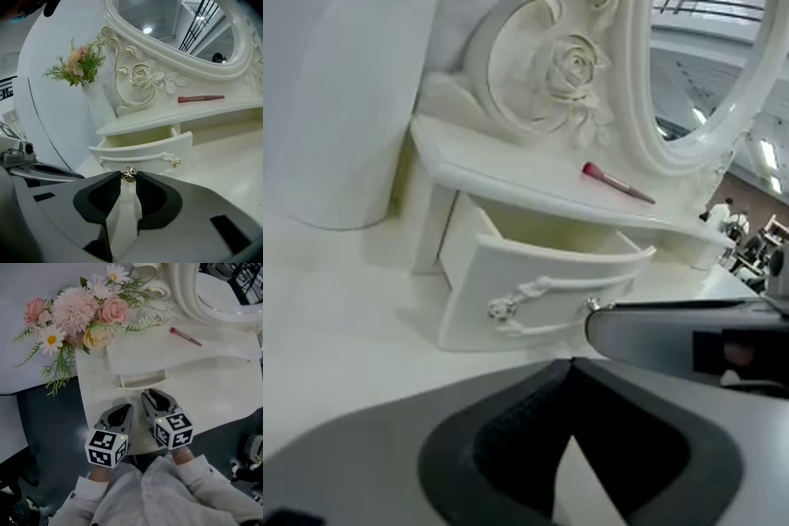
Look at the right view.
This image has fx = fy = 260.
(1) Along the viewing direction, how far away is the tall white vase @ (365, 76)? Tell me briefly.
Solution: 14 cm from the camera.
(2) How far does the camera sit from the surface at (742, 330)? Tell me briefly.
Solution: Roughly 9 cm.
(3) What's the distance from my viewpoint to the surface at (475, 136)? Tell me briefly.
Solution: 22 cm from the camera.
